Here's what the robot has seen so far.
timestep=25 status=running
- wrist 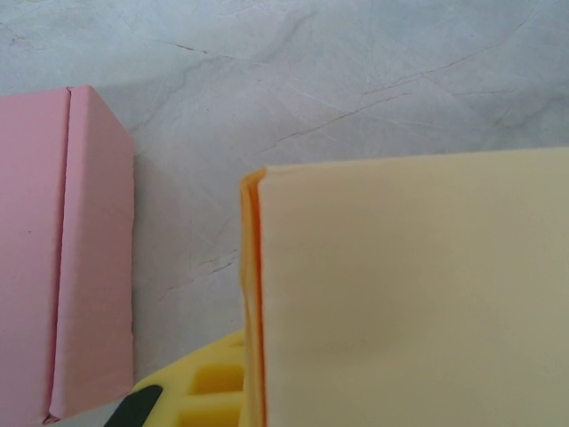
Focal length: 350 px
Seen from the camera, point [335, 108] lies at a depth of 0.160m.
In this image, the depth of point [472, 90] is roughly 0.159m.
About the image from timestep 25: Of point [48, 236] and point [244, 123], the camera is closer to point [48, 236].
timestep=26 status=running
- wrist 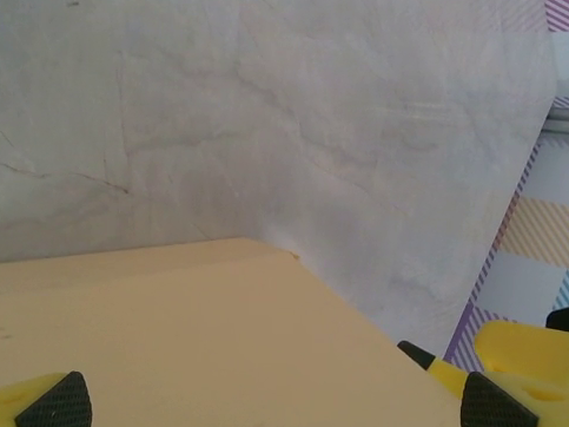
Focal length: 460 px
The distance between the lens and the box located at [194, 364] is 0.146m.
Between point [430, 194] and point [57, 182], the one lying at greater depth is point [430, 194].
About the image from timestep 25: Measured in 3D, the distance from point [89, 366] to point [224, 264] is 0.058m.
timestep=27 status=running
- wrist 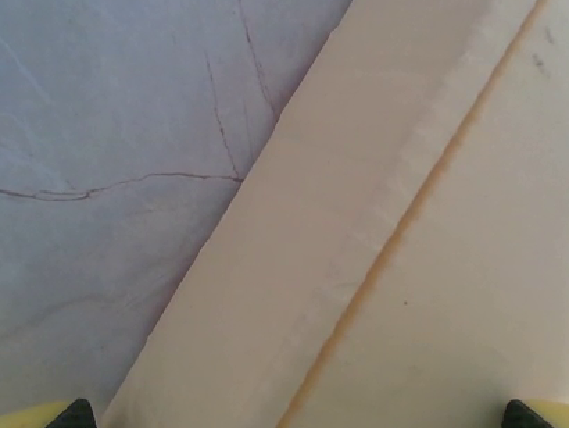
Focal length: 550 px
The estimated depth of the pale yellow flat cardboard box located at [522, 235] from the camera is 0.081m.
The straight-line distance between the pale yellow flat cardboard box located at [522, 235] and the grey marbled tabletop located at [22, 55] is 0.079m.
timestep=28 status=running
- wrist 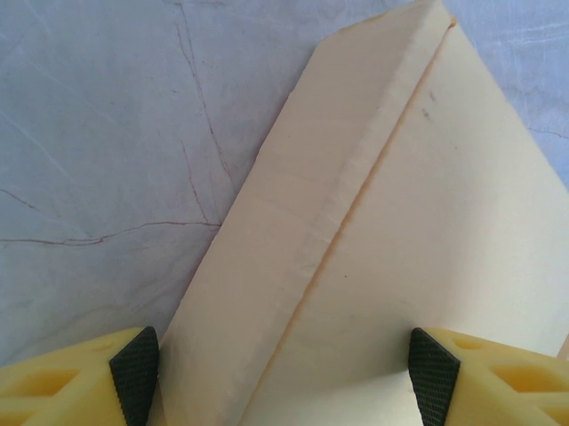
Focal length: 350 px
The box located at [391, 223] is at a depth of 0.076m.
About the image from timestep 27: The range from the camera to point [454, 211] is 0.074m.
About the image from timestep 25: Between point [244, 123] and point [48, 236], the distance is 0.092m.
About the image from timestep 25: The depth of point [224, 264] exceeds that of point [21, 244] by 0.039m.
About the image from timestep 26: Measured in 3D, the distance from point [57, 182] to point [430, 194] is 0.334m.
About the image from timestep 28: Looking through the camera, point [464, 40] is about 0.075m away.
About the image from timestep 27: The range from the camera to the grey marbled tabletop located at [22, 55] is 0.082m.
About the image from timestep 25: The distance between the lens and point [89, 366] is 0.100m.
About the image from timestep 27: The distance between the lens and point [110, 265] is 0.095m.
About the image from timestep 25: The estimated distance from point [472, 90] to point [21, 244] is 0.186m.
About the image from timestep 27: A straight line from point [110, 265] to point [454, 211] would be 0.058m long.
